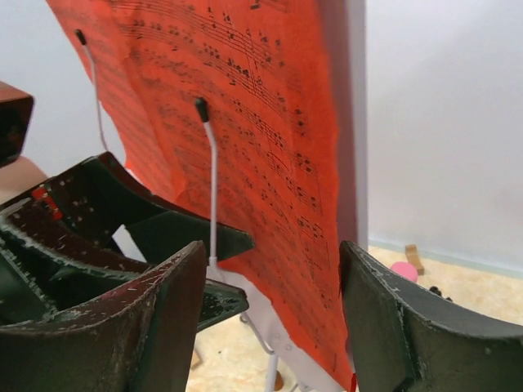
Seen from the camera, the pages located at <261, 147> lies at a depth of 15.3 cm.
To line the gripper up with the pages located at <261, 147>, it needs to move 0.4 cm to the left.
